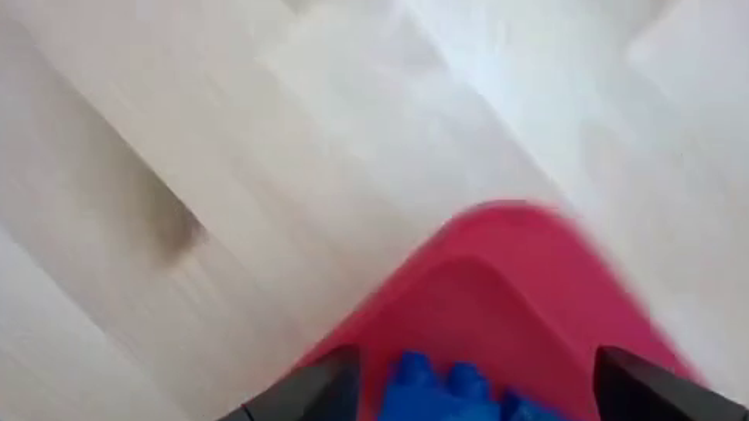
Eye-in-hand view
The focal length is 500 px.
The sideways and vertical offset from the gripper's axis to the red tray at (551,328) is 3.0 centimetres right and 2.1 centimetres down.
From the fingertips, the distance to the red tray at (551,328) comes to 6.8 centimetres.
